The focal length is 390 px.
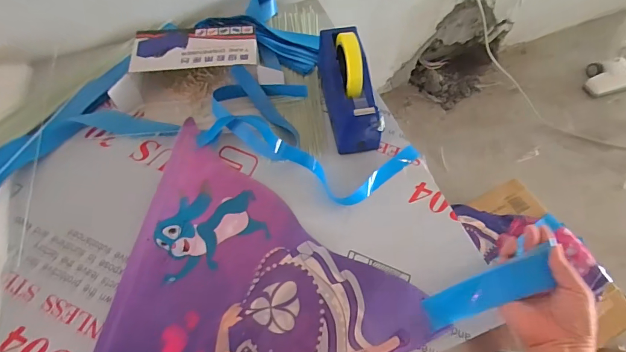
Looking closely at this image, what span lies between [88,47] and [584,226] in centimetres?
128.9

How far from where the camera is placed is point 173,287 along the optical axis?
531mm

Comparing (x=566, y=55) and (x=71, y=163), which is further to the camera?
(x=566, y=55)

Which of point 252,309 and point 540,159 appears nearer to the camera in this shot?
point 252,309

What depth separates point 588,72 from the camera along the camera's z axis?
4.267 ft

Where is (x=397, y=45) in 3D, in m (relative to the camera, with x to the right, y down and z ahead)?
(0.243, -0.377, 1.120)

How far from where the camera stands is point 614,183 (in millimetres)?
1081

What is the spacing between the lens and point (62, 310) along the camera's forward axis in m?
0.519

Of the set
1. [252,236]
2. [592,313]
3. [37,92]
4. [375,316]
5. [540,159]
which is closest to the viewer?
[592,313]

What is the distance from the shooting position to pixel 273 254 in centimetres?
56.0

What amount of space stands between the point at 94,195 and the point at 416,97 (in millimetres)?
1000

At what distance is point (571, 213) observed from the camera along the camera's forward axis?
1.086 m

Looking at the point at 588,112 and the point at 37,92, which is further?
the point at 588,112

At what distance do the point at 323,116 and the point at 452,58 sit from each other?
36.68 inches

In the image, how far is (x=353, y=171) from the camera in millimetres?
622

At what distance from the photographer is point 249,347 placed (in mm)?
494

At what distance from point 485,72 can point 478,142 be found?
0.303 meters

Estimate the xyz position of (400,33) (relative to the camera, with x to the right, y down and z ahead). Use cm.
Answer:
(24.7, -40.1, 109.1)

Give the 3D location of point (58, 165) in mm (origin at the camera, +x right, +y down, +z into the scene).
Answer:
(-411, -17, 629)

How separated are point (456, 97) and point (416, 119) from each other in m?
0.176

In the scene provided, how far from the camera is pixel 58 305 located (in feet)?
1.715

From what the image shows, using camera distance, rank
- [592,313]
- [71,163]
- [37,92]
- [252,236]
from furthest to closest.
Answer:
[37,92], [71,163], [252,236], [592,313]

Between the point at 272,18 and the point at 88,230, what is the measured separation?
0.538 m
